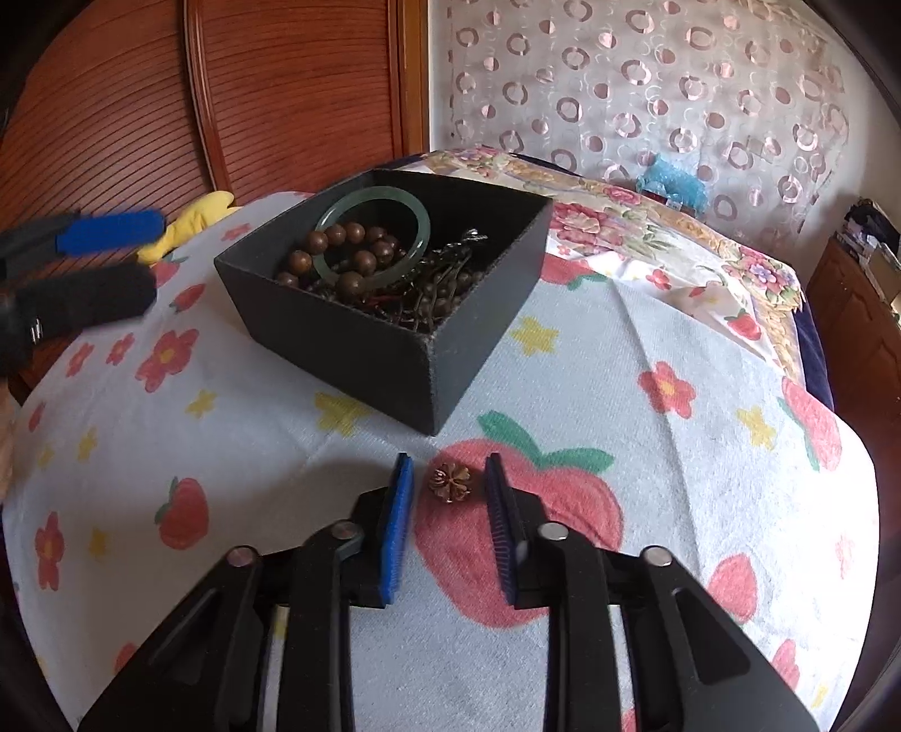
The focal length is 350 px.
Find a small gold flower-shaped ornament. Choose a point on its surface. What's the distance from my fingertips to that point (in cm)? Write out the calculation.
Where the fingertips would meet: at (451, 475), depth ≈ 12.9 cm
Small gold flower-shaped ornament: at (449, 481), depth ≈ 12.6 cm
Forward = object depth − fingertip depth = 12.6 − 12.9 = -0.3 cm
Right of the fingertips ≈ -0.1 cm
Down from the fingertips ≈ 0.2 cm
Total distance = √(forward² + right² + down²) = √((-0.3)² + (-0.1)² + 0.2²) = 0.4 cm
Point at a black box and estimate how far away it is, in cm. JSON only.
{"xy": [349, 349], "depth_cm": 12.0}
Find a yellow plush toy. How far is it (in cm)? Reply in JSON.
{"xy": [197, 217], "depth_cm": 42.8}
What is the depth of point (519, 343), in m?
0.172
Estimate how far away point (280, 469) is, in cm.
12.9
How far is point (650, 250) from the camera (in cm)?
77.4
